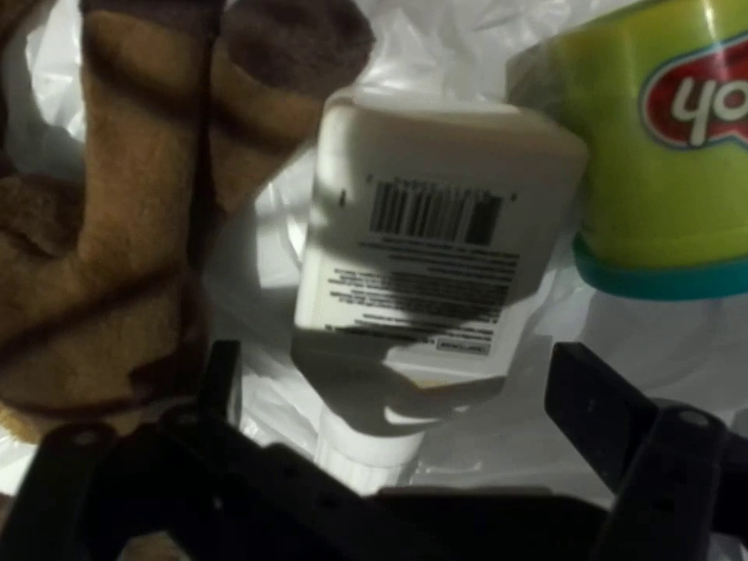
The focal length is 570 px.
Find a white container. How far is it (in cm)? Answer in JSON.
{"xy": [447, 176], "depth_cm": 11.6}
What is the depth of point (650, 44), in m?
0.103
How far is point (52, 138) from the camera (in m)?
0.150
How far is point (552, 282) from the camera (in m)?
0.156
